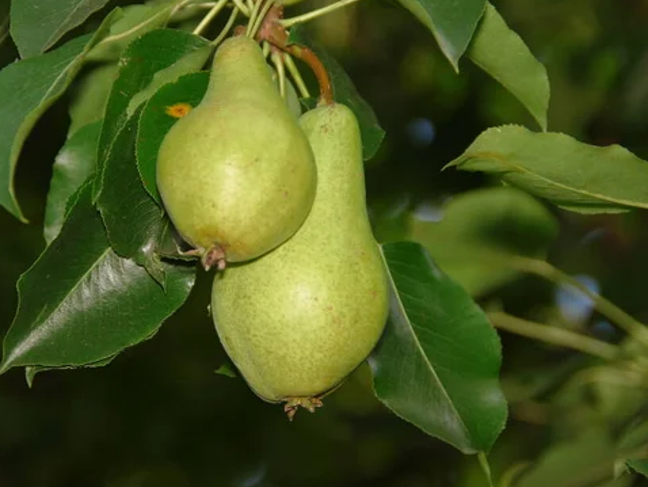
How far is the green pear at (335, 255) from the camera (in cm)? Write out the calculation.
Opposite edges: (357, 121), (229, 358)
Real span: about 9.2 cm
Apparent span = sqrt((357 - 229)^2 + (358 - 121)^2) = 269 px
Focal length: about 2580 px
Depth = focal length * real span / apparent span = 2580 * 9.2 / 269 = 88.2 cm
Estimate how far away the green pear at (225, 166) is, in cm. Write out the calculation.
Opposite edges: (216, 49), (305, 220)
Real span: about 6.3 cm
Apparent span = sqrt((305 - 216)^2 + (220 - 49)^2) = 193 px
Depth = focal length * real span / apparent span = 2580 * 6.3 / 193 = 84.2 cm
